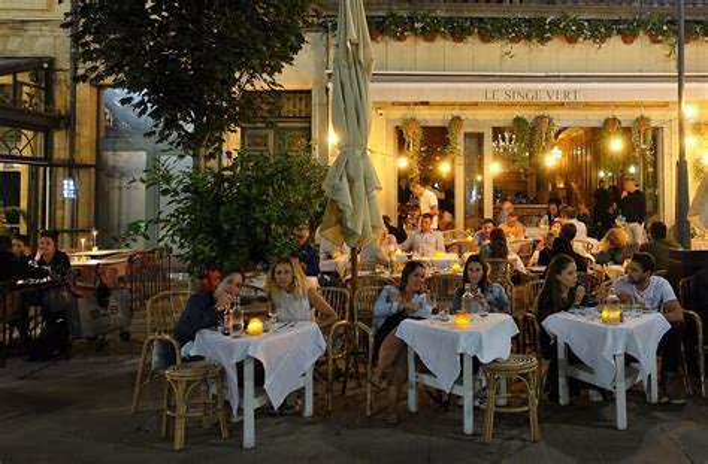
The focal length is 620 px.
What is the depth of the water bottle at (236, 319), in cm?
475.8
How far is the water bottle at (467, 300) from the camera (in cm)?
525.0
